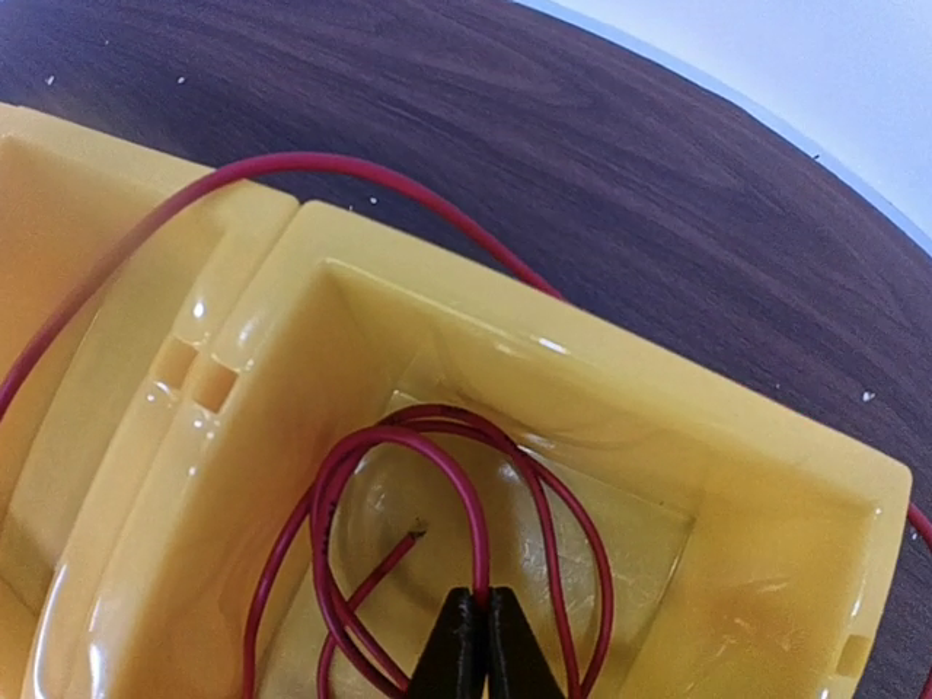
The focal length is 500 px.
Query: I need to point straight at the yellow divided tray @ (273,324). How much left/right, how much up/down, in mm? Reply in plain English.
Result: In the wrist camera view, aligning the jaws with the yellow divided tray @ (273,324) takes a move of 32 mm to the left and 62 mm up.
